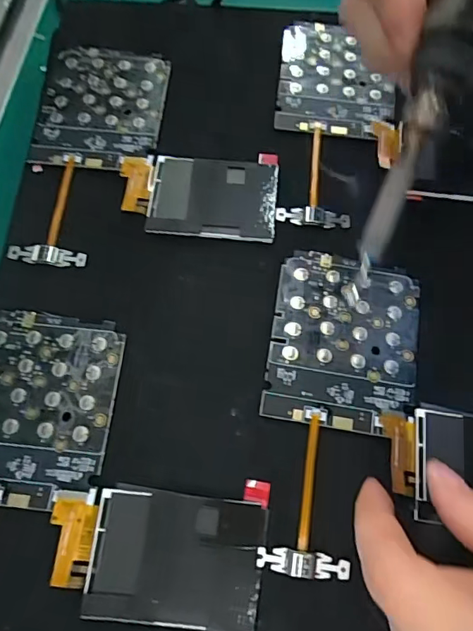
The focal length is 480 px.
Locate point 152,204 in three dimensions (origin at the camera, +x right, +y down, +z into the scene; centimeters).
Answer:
(-4.1, -5.4, 23.4)

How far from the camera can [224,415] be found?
0.200 meters

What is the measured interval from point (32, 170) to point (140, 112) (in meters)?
0.063

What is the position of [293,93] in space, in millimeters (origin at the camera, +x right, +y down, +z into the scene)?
(30, -119, 259)

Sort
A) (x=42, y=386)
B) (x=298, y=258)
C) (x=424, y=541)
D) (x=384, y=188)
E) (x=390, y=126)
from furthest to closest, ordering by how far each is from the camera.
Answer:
(x=390, y=126)
(x=298, y=258)
(x=42, y=386)
(x=424, y=541)
(x=384, y=188)

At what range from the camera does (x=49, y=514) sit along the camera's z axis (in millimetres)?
183

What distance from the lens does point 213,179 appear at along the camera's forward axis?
0.238 meters

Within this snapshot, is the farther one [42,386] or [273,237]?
[273,237]

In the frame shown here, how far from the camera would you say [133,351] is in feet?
0.679

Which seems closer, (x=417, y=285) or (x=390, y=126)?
(x=417, y=285)

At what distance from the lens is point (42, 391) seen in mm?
199

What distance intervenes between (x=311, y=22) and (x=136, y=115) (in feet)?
0.381

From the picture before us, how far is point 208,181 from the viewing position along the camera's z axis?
23.7cm

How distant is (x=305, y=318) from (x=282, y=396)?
35 mm

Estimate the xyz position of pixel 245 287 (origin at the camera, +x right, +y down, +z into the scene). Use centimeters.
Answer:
(0.4, -1.3, 22.1)

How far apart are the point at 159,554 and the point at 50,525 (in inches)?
1.68

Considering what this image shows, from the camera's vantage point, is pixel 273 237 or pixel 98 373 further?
pixel 273 237

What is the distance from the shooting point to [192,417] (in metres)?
0.201

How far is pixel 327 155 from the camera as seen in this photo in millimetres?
257

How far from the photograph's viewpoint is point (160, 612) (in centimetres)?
17.0

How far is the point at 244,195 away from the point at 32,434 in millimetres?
141

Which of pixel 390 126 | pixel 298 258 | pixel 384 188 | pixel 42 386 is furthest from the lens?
pixel 390 126

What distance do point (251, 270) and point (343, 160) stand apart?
3.37 inches
